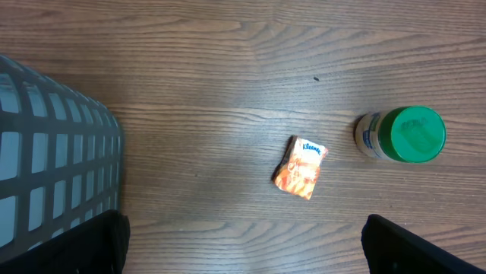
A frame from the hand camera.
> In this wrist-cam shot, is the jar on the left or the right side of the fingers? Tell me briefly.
For the jar, it's right.
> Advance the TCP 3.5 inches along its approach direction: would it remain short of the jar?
Yes
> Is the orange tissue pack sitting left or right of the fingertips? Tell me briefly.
Easy: right.
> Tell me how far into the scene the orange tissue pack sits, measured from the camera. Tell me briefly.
The orange tissue pack sits about 12.8 inches away.
